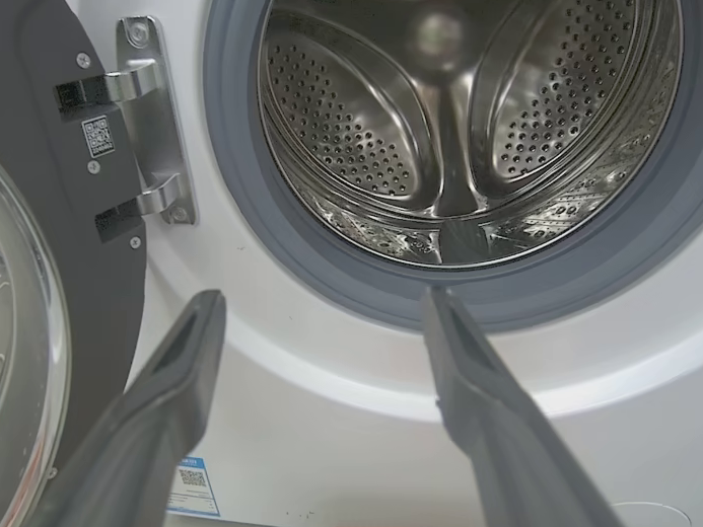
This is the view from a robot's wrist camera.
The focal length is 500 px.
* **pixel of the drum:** x=470, y=94
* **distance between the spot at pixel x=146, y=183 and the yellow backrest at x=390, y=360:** Can't see any yellow backrest
